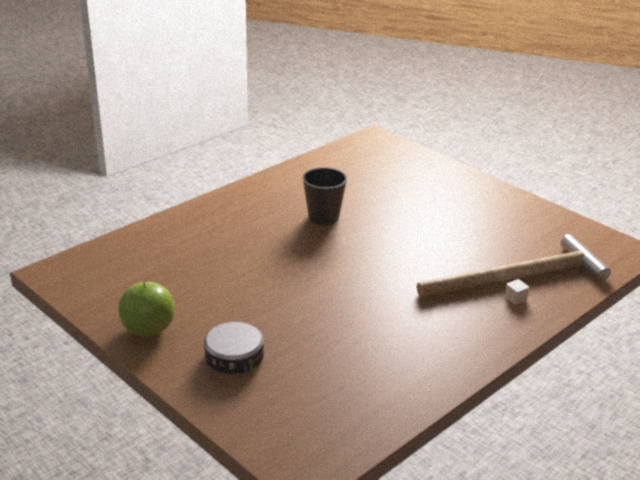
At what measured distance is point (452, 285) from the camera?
1481mm

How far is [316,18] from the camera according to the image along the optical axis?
4545mm

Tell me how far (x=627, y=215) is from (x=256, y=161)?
1.283 metres

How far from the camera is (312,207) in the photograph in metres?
1.650

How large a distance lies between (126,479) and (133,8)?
5.311 ft

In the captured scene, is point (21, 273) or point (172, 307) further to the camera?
point (21, 273)

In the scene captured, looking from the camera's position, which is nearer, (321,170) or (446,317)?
(446,317)

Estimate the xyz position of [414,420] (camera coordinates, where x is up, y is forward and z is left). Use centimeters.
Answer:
(-24.1, 124.1, -12.6)

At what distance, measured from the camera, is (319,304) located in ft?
4.793

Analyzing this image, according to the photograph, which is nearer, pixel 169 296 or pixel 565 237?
pixel 169 296

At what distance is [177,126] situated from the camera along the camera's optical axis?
334.0 centimetres

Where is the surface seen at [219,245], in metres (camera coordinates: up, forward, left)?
(-0.009, 1.603, 0.173)

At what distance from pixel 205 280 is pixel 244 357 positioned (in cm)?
24.9

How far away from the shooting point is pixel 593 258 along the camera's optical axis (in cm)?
154.2

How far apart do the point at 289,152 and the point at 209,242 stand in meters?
1.820

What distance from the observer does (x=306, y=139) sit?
3.495 m

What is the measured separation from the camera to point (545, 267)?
1.532 m
